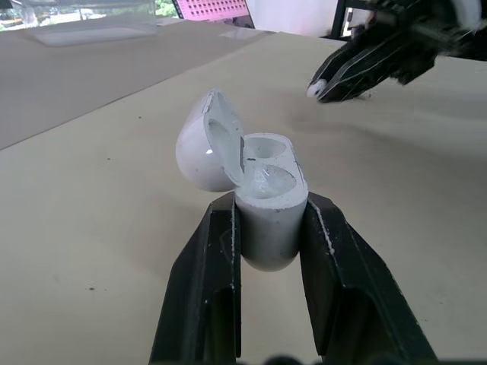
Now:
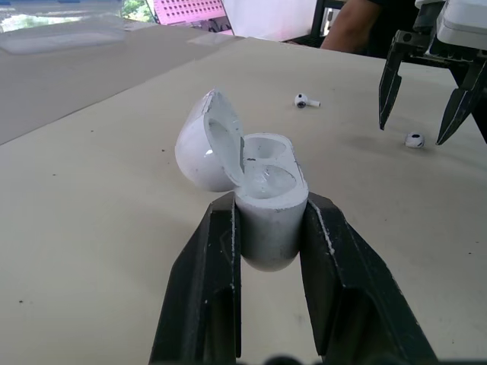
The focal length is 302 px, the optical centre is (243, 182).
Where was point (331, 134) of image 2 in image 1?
[388, 126]
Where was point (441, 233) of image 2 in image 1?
out of view
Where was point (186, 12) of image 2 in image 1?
[210, 11]
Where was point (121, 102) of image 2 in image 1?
[163, 92]
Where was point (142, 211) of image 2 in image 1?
[207, 199]
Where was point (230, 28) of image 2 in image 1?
[251, 27]
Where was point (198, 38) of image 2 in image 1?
[230, 32]
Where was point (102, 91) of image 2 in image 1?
[142, 81]
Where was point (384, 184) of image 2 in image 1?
[459, 176]
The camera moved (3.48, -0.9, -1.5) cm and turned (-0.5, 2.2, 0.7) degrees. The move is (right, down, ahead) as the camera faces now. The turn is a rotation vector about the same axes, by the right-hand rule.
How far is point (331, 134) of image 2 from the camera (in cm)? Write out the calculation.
Same point in image 1: (388, 126)
Lens distortion: small
Corrected for the turn = (388, 126) rotated by (0.5, -2.2, -0.7) degrees = (374, 123)
Disparity in x = 374 - 331 = 43 px
Pixels from centre = 374 - 243 = 131 px
Depth = (focal length × move right - pixels from centre × move ahead) / disparity = (302 × 3.48 - 131 × (-1.5)) / 43 = (1050.96 - (-196.5)) / 43 = 1247.46 / 43 = 29.0 cm
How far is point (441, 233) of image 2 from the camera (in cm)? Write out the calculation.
Same point in image 1: out of view, so can't triangulate
Depth by eye ≈ 18.6 cm
